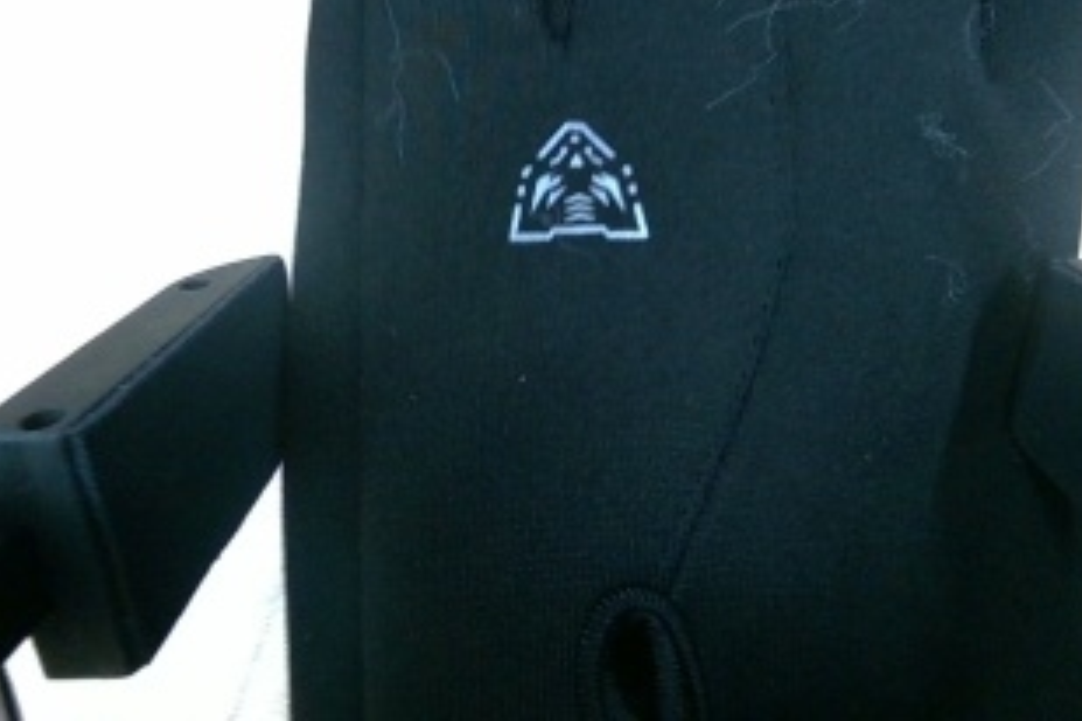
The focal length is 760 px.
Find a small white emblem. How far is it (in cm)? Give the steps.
Location: (579, 187)
Endpoints: (518, 183), (633, 179)
Size in the image = sqrt((633 - 518)^2 + (183 - 179)^2) = 115 px
Physical size ≈ 1.4 cm
Distance = focal length * physical size / size in the image = 760 * 1.4 / 115 = 9.3 cm
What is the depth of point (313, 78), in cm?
9.8
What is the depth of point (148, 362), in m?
0.065
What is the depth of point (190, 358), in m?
0.070
